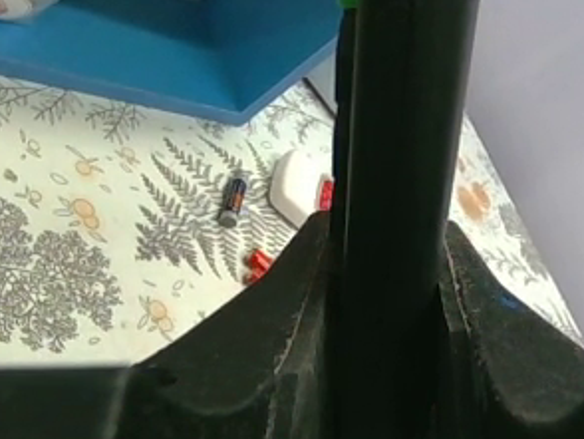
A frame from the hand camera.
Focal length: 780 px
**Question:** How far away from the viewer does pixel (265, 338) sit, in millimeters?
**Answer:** I'd estimate 90 mm.

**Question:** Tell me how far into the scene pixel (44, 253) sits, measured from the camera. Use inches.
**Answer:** 14.1 in.

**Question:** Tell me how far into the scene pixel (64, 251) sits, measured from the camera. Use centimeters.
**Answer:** Estimated at 36.6 cm.

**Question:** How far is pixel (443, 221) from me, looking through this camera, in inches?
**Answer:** Looks like 3.8 in.

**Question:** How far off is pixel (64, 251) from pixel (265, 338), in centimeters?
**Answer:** 29.3 cm

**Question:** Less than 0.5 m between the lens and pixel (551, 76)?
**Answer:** No.

